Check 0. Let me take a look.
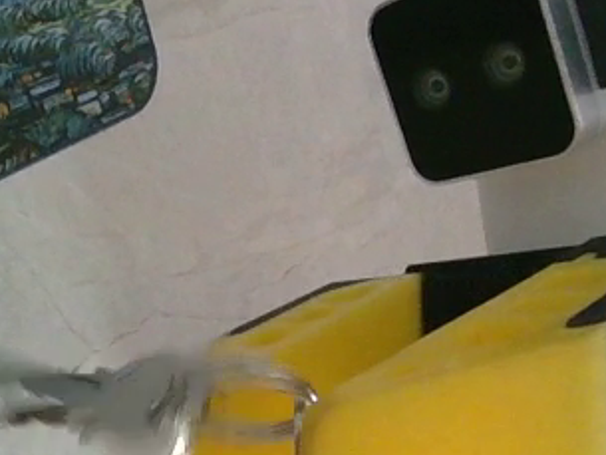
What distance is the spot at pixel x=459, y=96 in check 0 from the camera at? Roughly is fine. 16 cm.
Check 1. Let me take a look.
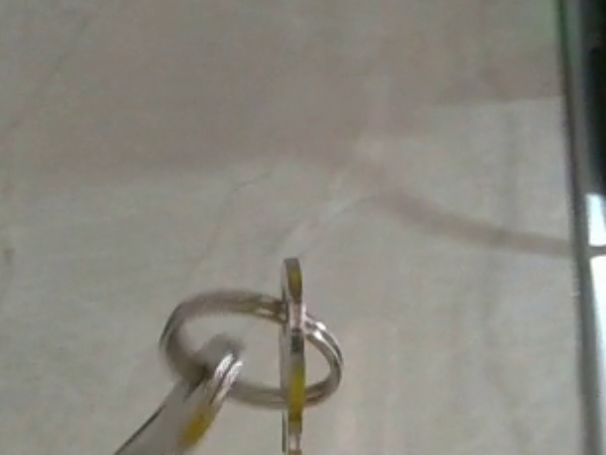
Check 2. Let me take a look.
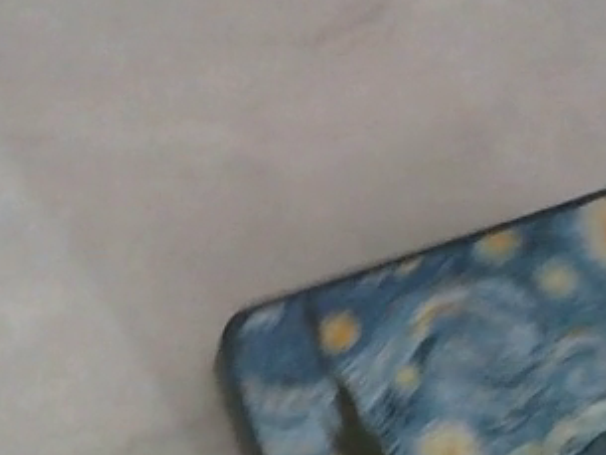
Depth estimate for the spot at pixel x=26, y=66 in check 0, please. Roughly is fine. 17 cm.
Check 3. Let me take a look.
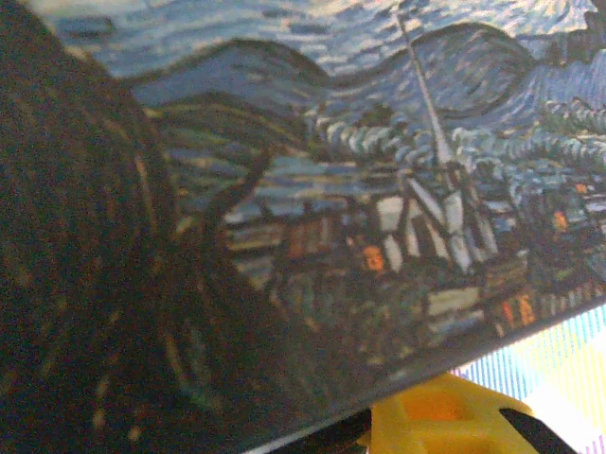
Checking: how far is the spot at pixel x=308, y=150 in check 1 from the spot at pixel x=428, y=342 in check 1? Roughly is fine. 9 cm.
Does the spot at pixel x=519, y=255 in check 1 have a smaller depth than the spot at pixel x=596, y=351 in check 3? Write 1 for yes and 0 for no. 1
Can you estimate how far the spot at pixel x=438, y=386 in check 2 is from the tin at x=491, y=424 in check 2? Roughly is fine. 2 cm.
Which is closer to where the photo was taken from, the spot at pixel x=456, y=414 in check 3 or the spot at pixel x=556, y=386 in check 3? The spot at pixel x=456, y=414 in check 3.
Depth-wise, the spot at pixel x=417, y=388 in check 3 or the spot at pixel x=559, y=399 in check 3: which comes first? The spot at pixel x=417, y=388 in check 3.
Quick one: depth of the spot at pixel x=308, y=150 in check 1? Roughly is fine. 33 cm.
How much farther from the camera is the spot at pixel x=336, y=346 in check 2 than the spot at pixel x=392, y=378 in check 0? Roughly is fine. 17 cm.
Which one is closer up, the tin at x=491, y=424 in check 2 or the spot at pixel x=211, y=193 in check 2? The tin at x=491, y=424 in check 2.
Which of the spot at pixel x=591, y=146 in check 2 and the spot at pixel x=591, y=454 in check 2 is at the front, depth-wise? The spot at pixel x=591, y=454 in check 2.
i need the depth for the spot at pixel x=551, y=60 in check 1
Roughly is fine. 41 cm.
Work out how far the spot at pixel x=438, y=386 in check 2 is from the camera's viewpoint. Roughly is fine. 27 cm.
